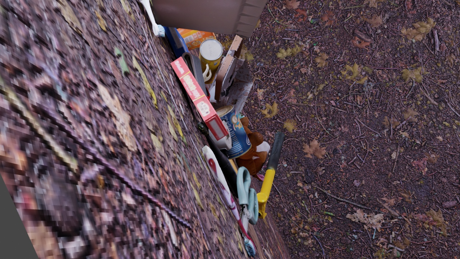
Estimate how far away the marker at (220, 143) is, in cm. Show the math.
Edges: (208, 129), (227, 155)
True size parallel to the image plane ≈ 7.1 cm
Size in the image = sqrt((227 - 208)^2 + (155 - 129)^2) = 32 px
Focal length ≈ 330 px
Depth = focal length * true size / size in the image = 330 * 7.1 / 32 = 73.2 cm
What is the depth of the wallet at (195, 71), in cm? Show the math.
Edges: (182, 53), (207, 94)
True size parallel to the image plane ≈ 10.4 cm
Size in the image = sqrt((207 - 182)^2 + (94 - 53)^2) = 48 px
Depth = focal length * true size / size in the image = 330 * 10.4 / 48 = 71.5 cm
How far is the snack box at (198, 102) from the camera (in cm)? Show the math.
Edges: (175, 60), (223, 137)
True size parallel to the image plane ≈ 16.4 cm
Size in the image = sqrt((223 - 175)^2 + (137 - 60)^2) = 91 px
Depth = focal length * true size / size in the image = 330 * 16.4 / 91 = 59.5 cm
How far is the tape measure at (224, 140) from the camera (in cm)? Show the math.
Edges: (209, 130), (223, 149)
True size parallel to the image plane ≈ 5.0 cm
Size in the image = sqrt((223 - 209)^2 + (149 - 130)^2) = 24 px
Depth = focal length * true size / size in the image = 330 * 5.0 / 24 = 68.8 cm
